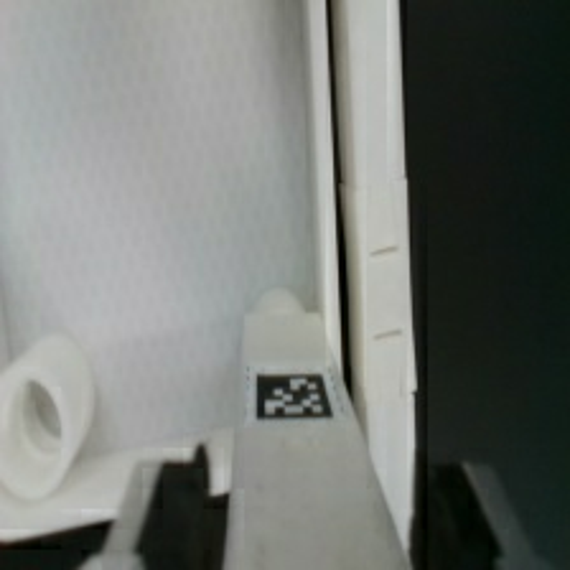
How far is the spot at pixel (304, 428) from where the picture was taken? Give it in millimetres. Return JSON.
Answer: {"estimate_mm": 103}
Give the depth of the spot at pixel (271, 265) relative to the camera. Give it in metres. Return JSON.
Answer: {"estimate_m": 0.19}
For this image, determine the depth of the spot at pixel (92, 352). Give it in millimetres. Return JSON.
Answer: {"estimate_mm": 184}
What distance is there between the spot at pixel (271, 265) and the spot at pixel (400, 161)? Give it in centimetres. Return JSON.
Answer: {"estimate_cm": 6}
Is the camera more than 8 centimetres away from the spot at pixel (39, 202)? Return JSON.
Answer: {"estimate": true}
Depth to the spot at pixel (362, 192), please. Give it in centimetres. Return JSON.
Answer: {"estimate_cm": 16}
